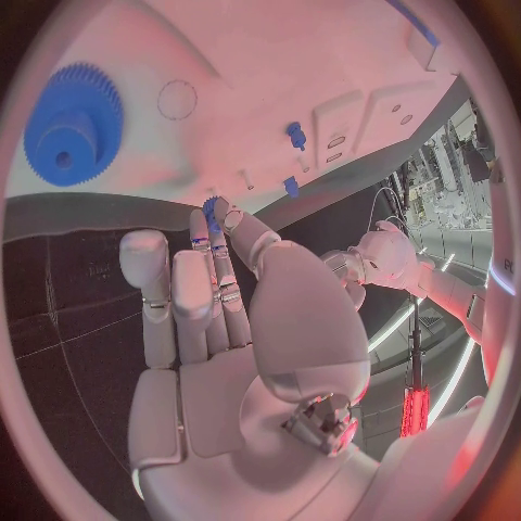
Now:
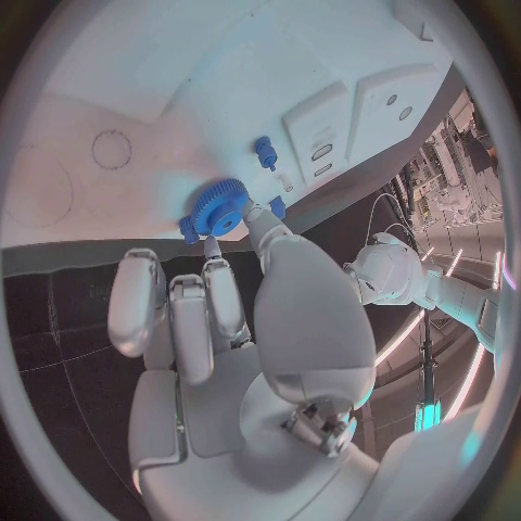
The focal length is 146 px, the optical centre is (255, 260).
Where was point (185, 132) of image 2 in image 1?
[242, 105]
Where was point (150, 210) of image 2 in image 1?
[187, 170]
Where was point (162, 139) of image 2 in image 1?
[223, 105]
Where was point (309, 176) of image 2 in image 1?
[322, 161]
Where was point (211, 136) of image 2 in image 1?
[260, 113]
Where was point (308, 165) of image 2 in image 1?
[324, 152]
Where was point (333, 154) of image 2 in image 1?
[344, 145]
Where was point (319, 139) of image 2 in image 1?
[337, 131]
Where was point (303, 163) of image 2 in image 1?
[320, 149]
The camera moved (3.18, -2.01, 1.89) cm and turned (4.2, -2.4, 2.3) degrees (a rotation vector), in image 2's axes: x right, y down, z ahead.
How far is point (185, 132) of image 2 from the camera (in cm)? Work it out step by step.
Match in image 1: (242, 105)
Lens distortion: too large to triangulate
Depth by eye ≈ 6.6 cm
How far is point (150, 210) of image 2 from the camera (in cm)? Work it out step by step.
Match in image 1: (187, 170)
Lens distortion: too large to triangulate
Depth by eye ≈ 10.5 cm
